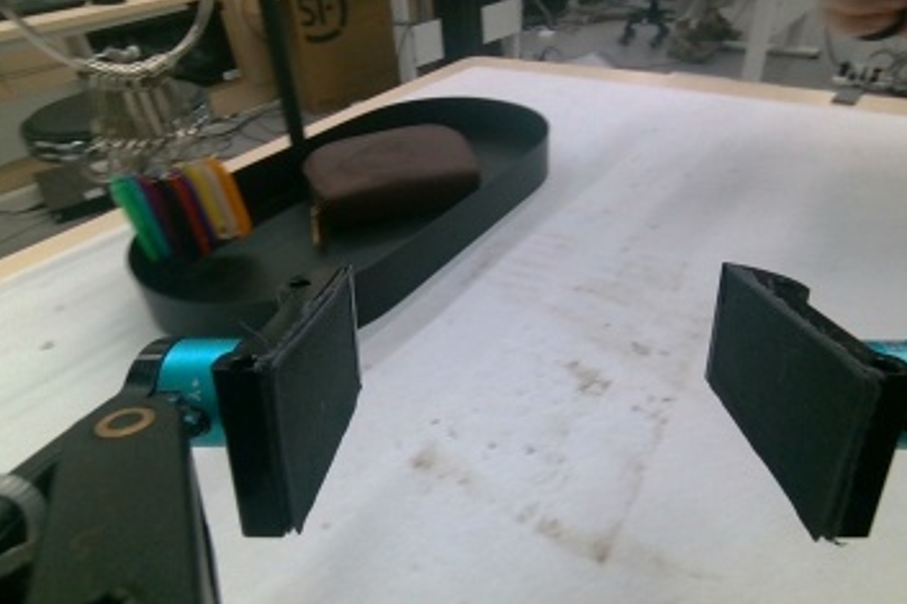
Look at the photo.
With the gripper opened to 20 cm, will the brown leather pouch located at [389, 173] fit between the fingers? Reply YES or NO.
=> YES
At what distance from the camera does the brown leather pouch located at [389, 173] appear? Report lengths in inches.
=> 14 in
